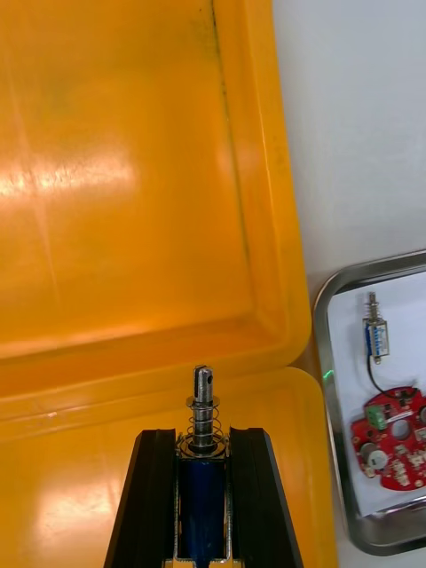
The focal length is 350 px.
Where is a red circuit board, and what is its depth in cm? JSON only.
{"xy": [406, 464], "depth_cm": 30.1}
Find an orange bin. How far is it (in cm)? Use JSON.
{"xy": [146, 196], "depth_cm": 26.6}
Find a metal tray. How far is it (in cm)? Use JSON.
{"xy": [406, 527], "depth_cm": 30.5}
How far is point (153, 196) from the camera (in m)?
0.266
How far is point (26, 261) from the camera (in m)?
0.263
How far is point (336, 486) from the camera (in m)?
0.294
